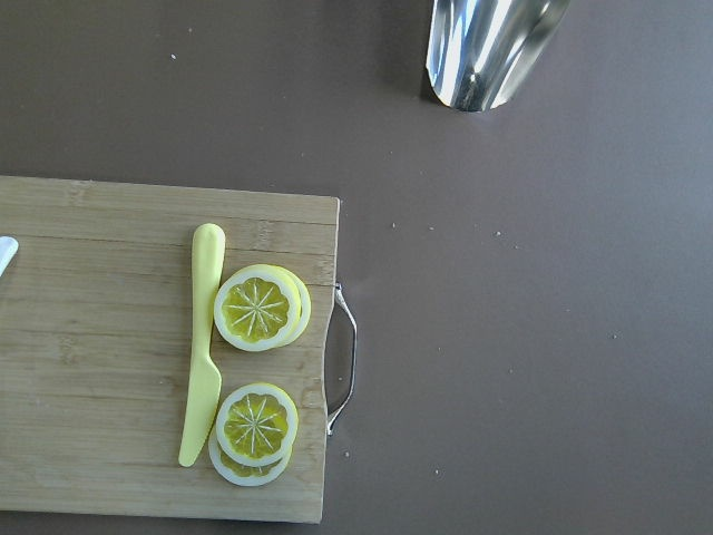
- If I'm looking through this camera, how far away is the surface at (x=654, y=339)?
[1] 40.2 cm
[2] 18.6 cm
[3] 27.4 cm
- [1] 40.2 cm
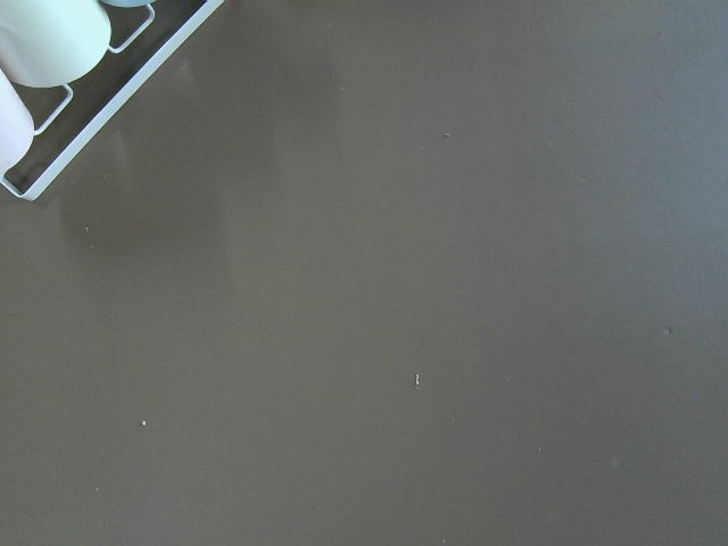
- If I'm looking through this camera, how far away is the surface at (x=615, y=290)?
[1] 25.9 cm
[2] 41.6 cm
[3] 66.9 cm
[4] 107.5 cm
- [2] 41.6 cm
